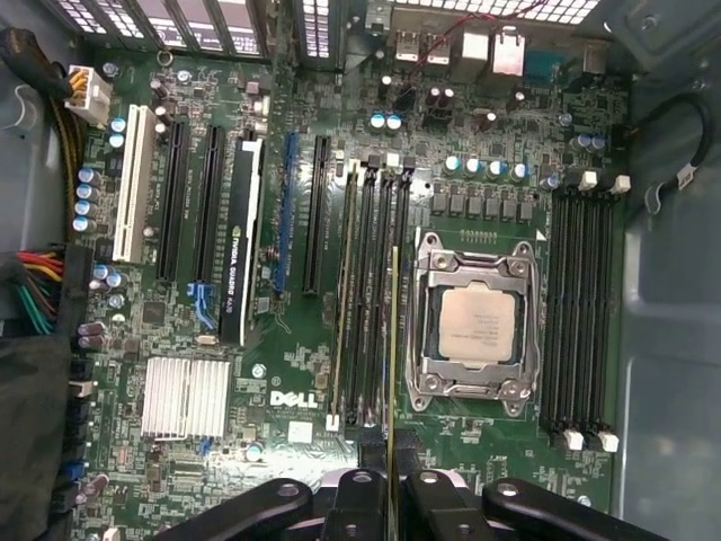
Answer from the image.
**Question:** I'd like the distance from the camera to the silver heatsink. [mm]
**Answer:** Roughly 241 millimeters from the viewpoint.

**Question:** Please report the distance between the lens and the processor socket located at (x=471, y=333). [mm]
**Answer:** Roughly 255 millimeters.

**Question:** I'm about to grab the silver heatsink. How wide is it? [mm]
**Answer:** About 43 millimeters.

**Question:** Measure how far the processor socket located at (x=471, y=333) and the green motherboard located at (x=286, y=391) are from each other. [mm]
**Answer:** About 110 millimeters, straight-line.

